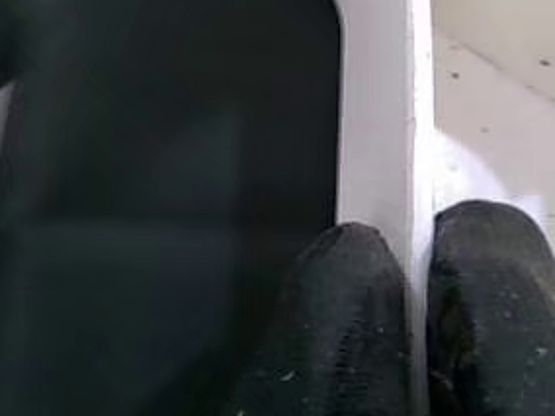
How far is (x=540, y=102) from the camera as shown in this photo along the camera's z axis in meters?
0.157

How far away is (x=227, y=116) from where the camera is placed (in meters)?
0.136

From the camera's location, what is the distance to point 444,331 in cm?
7.1

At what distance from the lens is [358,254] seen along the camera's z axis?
7.8cm

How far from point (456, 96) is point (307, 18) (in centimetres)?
3.1

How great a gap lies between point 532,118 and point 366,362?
4.05 inches

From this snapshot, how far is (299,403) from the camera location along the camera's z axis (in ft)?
0.204

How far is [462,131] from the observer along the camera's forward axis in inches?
5.61

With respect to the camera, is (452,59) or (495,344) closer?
(495,344)

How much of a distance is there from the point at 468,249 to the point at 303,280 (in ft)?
0.054

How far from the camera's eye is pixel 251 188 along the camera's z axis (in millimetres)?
133

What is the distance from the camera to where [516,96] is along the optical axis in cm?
15.5

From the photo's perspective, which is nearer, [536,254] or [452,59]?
[536,254]

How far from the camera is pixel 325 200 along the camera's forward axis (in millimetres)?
133

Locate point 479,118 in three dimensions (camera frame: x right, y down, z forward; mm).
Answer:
(38, -17, 146)

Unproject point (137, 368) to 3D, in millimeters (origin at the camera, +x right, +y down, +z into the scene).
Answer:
(-20, 23, 116)

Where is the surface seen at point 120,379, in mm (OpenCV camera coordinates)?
(-22, 24, 115)
